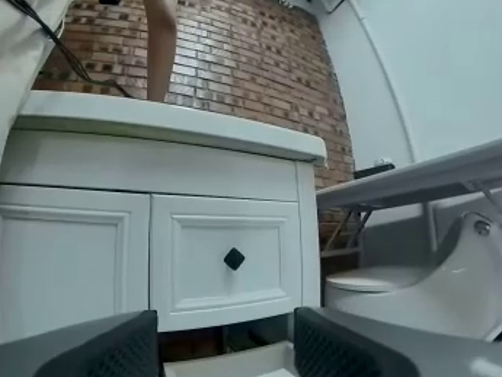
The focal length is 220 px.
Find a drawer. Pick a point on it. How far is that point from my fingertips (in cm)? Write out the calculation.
Where the fingertips would meet: pixel (235, 297), depth ≈ 11.0 cm
Drawer: pixel (195, 290), depth ≈ 34.0 cm
Forward = object depth - fingertip depth = 34.0 - 11.0 = 23.0 cm
Right of the fingertips ≈ -4.8 cm
Down from the fingertips ≈ 10.0 cm
Straight-line distance = sqrt(forward^2 + right^2 + down^2) = sqrt(23.0^2 + (-4.8)^2 + 10.0^2) = 25.5 cm
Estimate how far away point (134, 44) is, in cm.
87.7
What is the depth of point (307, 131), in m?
1.105
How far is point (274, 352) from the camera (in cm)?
35.7
